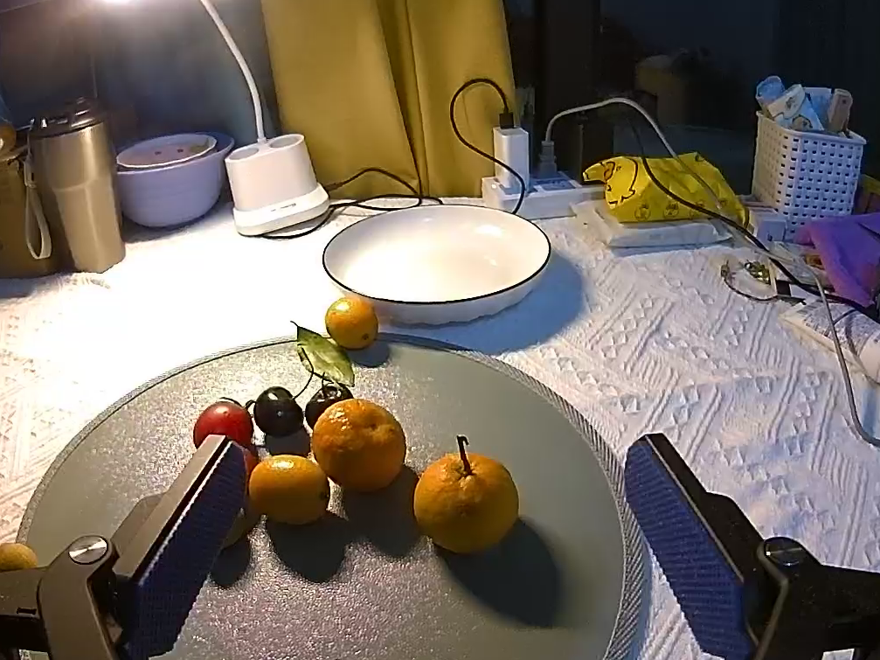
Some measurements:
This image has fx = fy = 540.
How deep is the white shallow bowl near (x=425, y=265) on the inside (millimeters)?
about 25 mm

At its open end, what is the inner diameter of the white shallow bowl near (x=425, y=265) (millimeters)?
about 171 mm

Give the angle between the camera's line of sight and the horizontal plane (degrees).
about 34 degrees

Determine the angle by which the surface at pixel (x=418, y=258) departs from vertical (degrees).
about 86 degrees

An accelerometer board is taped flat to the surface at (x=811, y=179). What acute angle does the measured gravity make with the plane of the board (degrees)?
about 0 degrees

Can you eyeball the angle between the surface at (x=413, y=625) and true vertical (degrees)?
about 89 degrees

